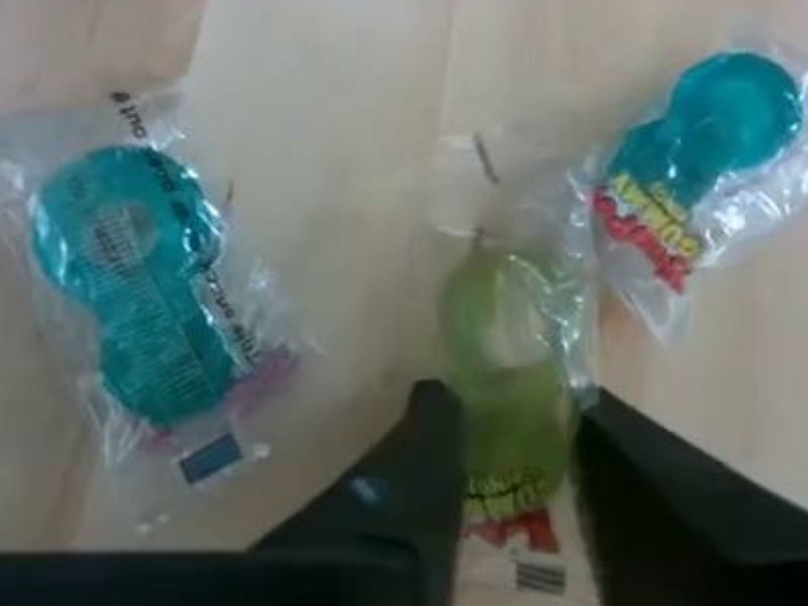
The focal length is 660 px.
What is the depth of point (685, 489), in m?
0.070
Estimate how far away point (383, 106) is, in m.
0.124
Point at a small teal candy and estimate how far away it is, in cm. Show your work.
Pixel: (126, 219)
Endpoints: (84, 157), (215, 407)
Apparent size = sqrt((215 - 84)^2 + (407 - 157)^2) = 282 px
True size ≈ 4.3 cm
Distance = focal length * true size / apparent size = 660 * 4.3 / 282 = 10.1 cm
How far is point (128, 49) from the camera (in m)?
0.118
